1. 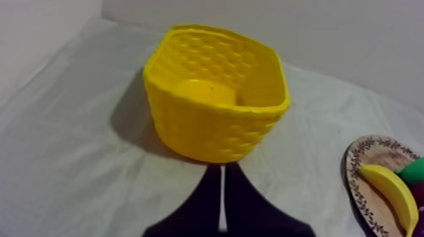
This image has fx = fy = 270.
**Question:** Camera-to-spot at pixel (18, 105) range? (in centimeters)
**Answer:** 37.1 cm

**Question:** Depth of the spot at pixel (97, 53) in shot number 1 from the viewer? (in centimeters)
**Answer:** 54.3 cm

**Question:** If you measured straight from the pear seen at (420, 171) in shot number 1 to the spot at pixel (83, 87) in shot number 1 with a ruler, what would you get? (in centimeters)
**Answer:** 65.8 cm

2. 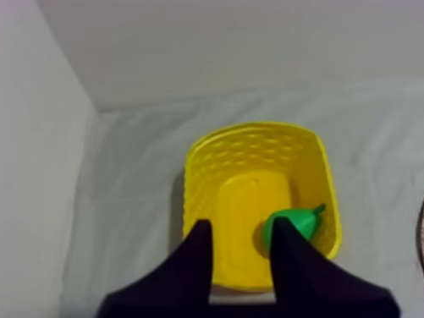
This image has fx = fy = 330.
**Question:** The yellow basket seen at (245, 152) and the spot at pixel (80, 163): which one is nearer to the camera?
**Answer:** the yellow basket seen at (245, 152)

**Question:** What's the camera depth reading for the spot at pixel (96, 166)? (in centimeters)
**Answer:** 63.8 cm

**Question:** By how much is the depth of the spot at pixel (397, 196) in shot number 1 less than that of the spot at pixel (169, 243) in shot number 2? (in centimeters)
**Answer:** 15.9 cm

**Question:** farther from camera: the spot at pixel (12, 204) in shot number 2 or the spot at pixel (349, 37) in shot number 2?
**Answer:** the spot at pixel (349, 37) in shot number 2

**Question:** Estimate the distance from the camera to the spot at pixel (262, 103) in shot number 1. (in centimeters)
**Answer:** 43.3 cm

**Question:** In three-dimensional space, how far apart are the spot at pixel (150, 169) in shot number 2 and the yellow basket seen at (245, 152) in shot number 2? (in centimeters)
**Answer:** 19.2 cm

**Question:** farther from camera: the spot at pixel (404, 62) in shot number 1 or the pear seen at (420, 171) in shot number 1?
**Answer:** the spot at pixel (404, 62) in shot number 1

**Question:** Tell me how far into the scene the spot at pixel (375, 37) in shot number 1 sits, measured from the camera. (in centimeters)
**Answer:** 61.5 cm

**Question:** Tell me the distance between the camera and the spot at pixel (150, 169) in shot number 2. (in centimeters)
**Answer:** 61.0 cm

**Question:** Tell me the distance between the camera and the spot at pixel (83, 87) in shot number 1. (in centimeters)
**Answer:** 44.3 cm

